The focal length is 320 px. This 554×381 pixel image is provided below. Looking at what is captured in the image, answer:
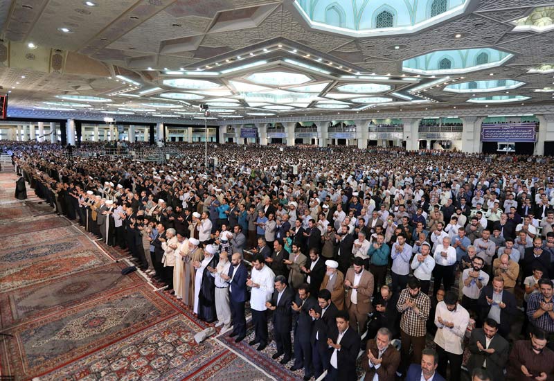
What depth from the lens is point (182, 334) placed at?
481cm

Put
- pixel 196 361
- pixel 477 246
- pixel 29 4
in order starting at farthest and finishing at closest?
1. pixel 29 4
2. pixel 477 246
3. pixel 196 361

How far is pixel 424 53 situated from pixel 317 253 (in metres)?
8.77

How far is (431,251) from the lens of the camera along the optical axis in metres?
6.00

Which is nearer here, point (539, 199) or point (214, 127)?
point (539, 199)

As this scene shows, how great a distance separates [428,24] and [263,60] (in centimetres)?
601

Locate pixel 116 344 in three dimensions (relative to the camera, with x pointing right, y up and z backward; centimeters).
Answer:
(-232, -223, -458)

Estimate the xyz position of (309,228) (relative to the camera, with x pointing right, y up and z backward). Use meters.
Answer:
(0.72, -0.84, -7.05)

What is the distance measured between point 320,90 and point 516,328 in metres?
17.1

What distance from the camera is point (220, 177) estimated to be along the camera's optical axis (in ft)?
43.8

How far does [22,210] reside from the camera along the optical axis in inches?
507

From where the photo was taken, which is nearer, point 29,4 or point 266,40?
point 29,4

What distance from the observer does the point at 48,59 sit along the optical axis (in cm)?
1231

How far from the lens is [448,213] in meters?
8.45

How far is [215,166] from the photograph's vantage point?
65.5ft

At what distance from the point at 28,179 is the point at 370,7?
20168mm

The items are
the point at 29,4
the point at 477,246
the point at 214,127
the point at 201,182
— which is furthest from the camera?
the point at 214,127

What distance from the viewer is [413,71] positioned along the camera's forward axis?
41.8ft

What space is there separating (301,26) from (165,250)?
6296 mm

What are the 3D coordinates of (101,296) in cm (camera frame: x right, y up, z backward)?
(-330, -199, -596)

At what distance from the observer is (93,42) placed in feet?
30.7

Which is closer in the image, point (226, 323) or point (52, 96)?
point (226, 323)

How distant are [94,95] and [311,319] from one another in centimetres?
2278
